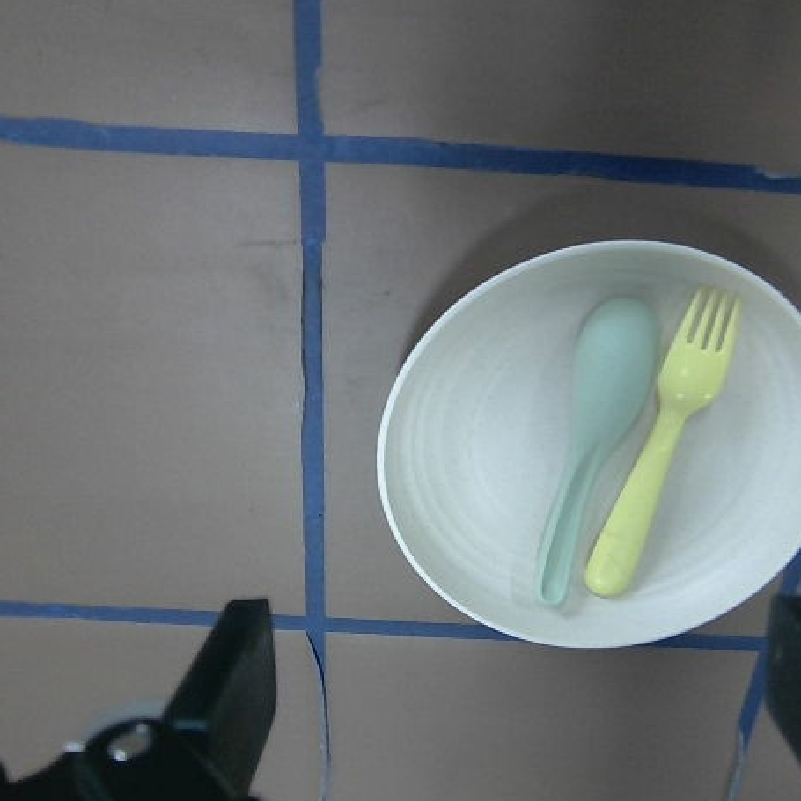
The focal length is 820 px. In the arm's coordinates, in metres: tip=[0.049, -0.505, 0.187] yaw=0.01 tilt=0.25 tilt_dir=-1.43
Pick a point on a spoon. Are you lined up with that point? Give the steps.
Spoon: pixel (615, 349)
Going straight down, the gripper lands at: (481, 307)
Gap right in the picture ≈ 0.057 m
Gap up in the picture ≈ -0.025 m
Picture right, in the arm's axes = (cos(yaw), sin(yaw)) = (cos(0.01), sin(0.01)) = (1.000, 0.010)
Picture up, in the arm's axes = (-sin(yaw), cos(yaw)) = (-0.010, 1.000)
Move = gap right × picture right + gap up × picture up = 0.057 × (1.000, 0.010) + (-0.025) × (-0.010, 1.000) = (0.057, -0.024) m
Target = tip + move = (0.049, -0.505) + (0.057, -0.024) = (0.106, -0.529) m
Length of the move = √(0.057² + (-0.024)²) = 0.062 m
Lined up (within 0.02 m)? 0.062 ≥ 0.02, so no
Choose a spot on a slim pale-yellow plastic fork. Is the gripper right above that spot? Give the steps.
Slim pale-yellow plastic fork: pixel (698, 358)
Going straight down, the gripper lands at: (481, 307)
Gap right in the picture ≈ 0.090 m
Gap up in the picture ≈ -0.026 m
Picture right, in the arm's axes = (cos(yaw), sin(yaw)) = (cos(0.01), sin(0.01)) = (1.000, 0.010)
Picture up, in the arm's axes = (-sin(yaw), cos(yaw)) = (-0.010, 1.000)
Move = gap right × picture right + gap up × picture up = 0.090 × (1.000, 0.010) + (-0.026) × (-0.010, 1.000) = (0.090, -0.025) m
Target = tip + move = (0.049, -0.505) + (0.090, -0.025) = (0.139, -0.530) m
Length of the move = √(0.090² + (-0.025)²) = 0.093 m
Lined up (within 0.02 m)? 0.093 ≥ 0.02, so no
